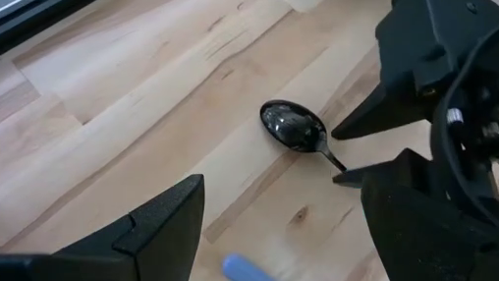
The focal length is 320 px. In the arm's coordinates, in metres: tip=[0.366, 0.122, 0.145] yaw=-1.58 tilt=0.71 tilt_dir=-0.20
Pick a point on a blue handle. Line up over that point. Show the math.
Blue handle: pixel (240, 270)
Going straight down, the gripper lands at: (237, 220)
Gap right in the image ≈ 0.002 m
Gap up in the image ≈ -0.038 m
Image right, in the arm's axes = (cos(yaw), sin(yaw)) = (cos(-1.58), sin(-1.58)) = (-0.009, -1.000)
Image up, in the arm's axes = (-sin(yaw), cos(yaw)) = (1.000, -0.009)
Move = gap right · image right + gap up · image up = 0.002 · (-0.009, -1.000) + (-0.038) · (1.000, -0.009) = (-0.038, -0.002) m
Target = tip + move = (0.366, 0.122) + (-0.038, -0.002) = (0.328, 0.120) m
Length of the move = √((-0.038)² + (-0.002)²) = 0.038 m
Lined up already (within 0.02 m)? 0.038 ≥ 0.02, so no
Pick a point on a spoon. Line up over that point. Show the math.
Spoon: pixel (295, 126)
Going straight down, the gripper lands at: (237, 220)
Gap right in the image ≈ 0.047 m
Gap up in the image ≈ 0.076 m
Image right, in the arm's axes = (cos(yaw), sin(yaw)) = (cos(-1.58), sin(-1.58)) = (-0.009, -1.000)
Image up, in the arm's axes = (-sin(yaw), cos(yaw)) = (1.000, -0.009)
Move = gap right · image right + gap up · image up = 0.047 · (-0.009, -1.000) + 0.076 · (1.000, -0.009) = (0.076, -0.048) m
Target = tip + move = (0.366, 0.122) + (0.076, -0.048) = (0.442, 0.074) m
Length of the move = √(0.076² + (-0.048)²) = 0.090 m
Lined up already (within 0.02 m)? 0.090 ≥ 0.02, so no
